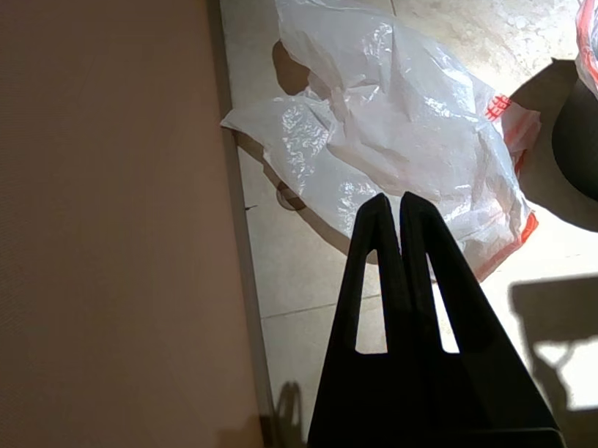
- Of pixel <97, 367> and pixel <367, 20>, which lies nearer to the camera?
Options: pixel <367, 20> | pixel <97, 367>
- pixel <97, 367>
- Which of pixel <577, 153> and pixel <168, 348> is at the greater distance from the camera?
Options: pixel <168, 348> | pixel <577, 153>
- pixel <577, 153>
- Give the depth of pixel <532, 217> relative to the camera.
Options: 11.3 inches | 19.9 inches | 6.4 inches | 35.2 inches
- 19.9 inches
